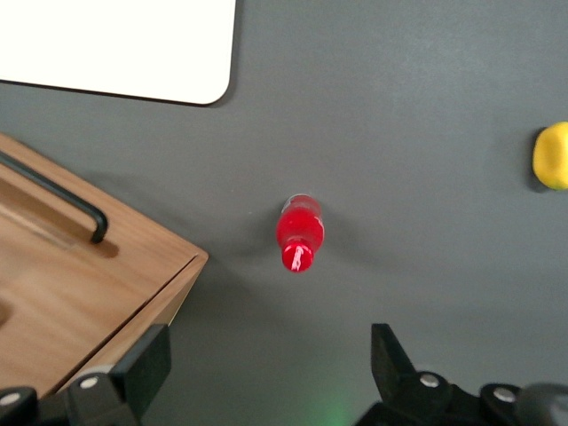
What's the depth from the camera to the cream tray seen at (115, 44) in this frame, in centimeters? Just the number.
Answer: 43.3
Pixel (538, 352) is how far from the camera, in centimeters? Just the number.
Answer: 50.7
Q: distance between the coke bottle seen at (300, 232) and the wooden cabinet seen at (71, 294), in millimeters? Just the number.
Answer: 200
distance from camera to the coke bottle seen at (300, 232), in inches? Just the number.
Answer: 13.0
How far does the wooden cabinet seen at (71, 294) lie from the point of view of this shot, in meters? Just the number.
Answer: 0.273
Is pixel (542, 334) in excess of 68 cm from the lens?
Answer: Nope.
